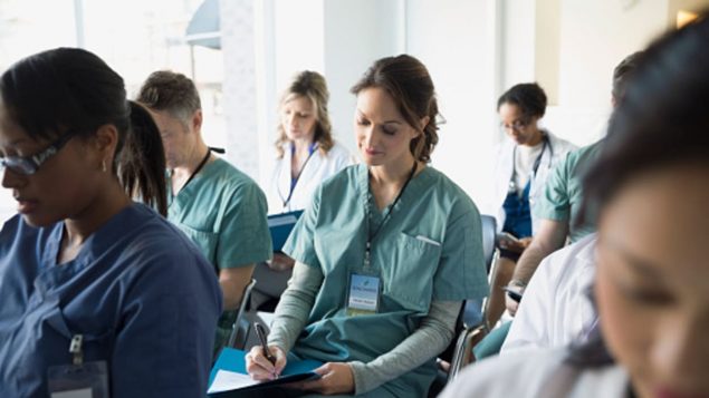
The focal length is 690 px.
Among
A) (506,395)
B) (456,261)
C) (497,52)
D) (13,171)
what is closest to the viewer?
(506,395)

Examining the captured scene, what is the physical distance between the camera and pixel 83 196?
3.97 ft

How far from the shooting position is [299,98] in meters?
3.55

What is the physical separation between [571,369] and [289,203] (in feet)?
10.5

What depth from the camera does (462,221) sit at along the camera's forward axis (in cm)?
182

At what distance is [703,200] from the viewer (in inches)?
15.8

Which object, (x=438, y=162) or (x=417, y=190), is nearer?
(x=417, y=190)

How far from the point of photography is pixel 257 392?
170 centimetres

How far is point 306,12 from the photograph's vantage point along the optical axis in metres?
4.66

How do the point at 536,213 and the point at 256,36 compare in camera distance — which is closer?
the point at 536,213

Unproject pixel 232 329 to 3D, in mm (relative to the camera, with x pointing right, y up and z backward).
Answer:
(-357, -383, -2035)

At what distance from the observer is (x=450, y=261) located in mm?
1798

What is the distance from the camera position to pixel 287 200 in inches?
147

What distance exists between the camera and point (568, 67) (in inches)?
169

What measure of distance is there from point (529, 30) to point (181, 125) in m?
2.91

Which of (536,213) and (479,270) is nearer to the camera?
(479,270)

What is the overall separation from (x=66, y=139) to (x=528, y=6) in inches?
148

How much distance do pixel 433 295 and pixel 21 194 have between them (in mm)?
1026

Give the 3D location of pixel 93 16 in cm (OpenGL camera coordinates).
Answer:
(-150, 105, -398)

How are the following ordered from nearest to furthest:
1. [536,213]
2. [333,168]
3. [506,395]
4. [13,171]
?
1. [506,395]
2. [13,171]
3. [536,213]
4. [333,168]

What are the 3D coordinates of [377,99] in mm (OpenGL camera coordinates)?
(64, 273, -1910)

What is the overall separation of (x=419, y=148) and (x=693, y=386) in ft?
5.33

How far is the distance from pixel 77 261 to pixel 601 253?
100 cm
